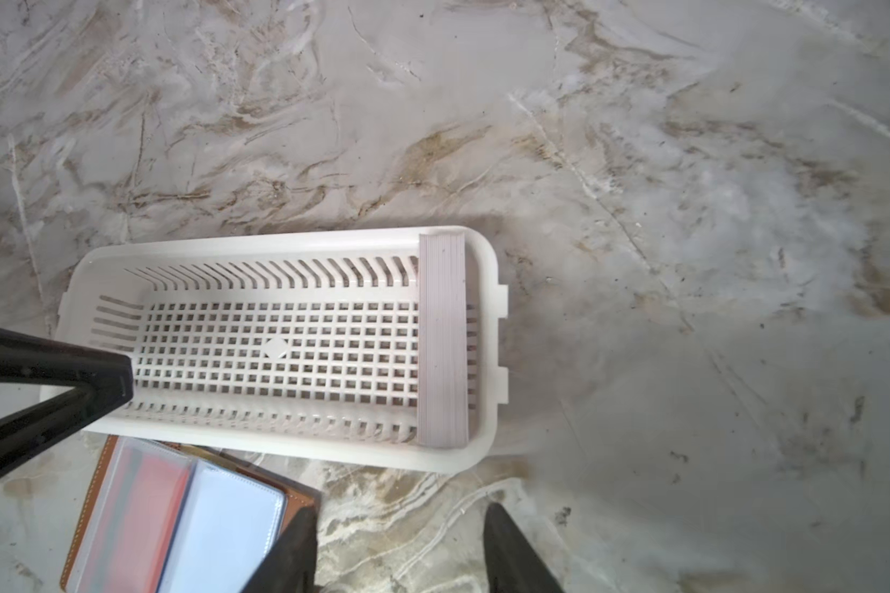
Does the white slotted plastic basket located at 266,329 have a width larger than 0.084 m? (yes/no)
Yes.

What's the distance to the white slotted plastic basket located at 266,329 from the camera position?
The camera is 0.234 m from the white slotted plastic basket located at 266,329.

